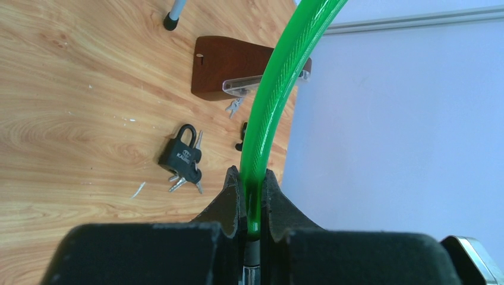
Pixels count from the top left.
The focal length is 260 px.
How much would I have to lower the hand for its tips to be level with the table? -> approx. 0.265 m
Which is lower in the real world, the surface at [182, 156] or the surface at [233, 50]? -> the surface at [182, 156]
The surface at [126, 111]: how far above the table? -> approx. 0.000 m
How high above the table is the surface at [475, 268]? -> approx. 0.393 m
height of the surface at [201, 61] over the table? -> approx. 0.019 m
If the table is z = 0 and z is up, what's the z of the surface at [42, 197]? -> approx. 0.000 m
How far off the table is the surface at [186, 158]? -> approx. 0.026 m
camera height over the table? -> approx. 0.337 m
